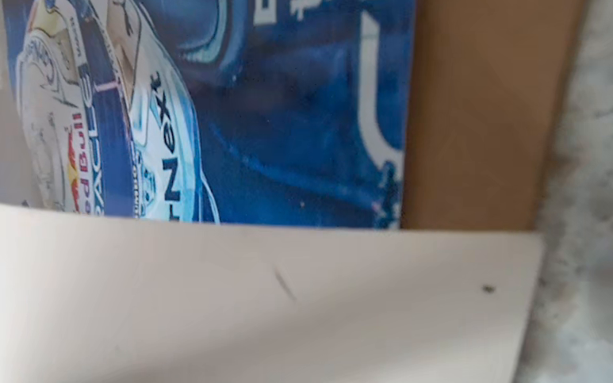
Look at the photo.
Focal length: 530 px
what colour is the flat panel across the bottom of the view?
It's off-white, with a couple of small dark marks.
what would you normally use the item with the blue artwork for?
wall decoration or display
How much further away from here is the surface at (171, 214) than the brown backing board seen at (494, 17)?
84 mm
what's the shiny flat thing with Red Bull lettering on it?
It's a glossy printed picture, like a poster, with racing-style artwork.
